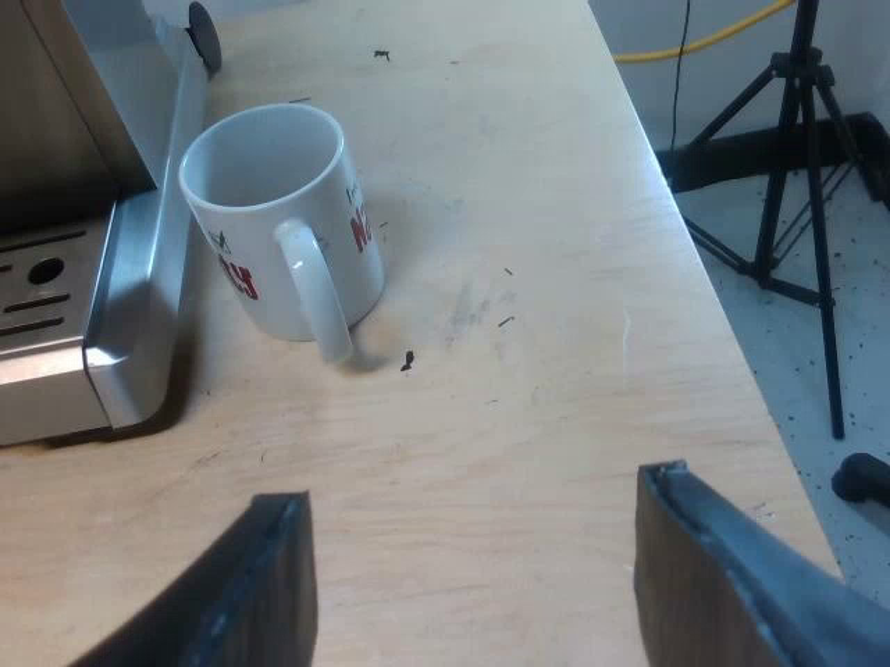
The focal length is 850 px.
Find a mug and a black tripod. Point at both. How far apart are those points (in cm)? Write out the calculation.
Mug: pixel (278, 223), depth ≈ 39.6 cm
Black tripod: pixel (803, 70), depth ≈ 109.7 cm
Difference across the image ≈ 60.5 cm
Depth difference = 109.7 - 39.6 = 70.1 cm
Distance = √(difference across the image² + depth difference²) = √(60.5² + 70.1²) = 92.6 cm
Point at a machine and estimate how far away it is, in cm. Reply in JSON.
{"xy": [84, 334], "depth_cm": 40.4}
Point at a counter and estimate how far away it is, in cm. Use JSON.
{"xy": [556, 389], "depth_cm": 41.8}
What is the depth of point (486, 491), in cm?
38.7
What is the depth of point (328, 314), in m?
0.392
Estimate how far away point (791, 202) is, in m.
1.447
